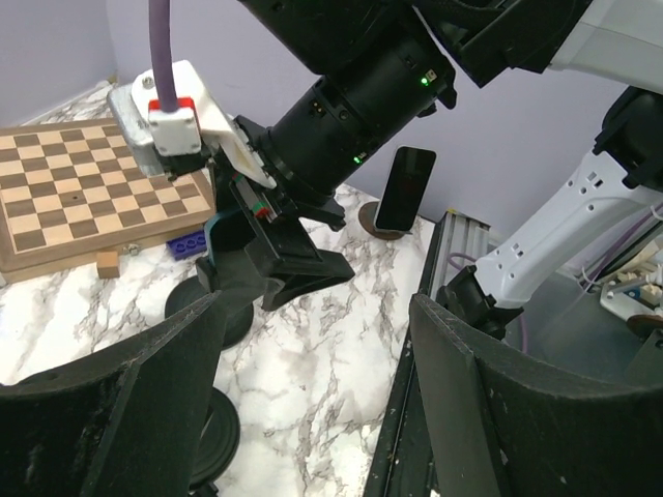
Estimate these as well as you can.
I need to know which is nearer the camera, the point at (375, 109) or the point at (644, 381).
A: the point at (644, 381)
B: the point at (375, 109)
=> B
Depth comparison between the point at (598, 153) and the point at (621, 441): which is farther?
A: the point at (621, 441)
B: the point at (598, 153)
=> B
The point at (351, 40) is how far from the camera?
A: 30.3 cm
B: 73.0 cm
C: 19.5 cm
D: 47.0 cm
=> C
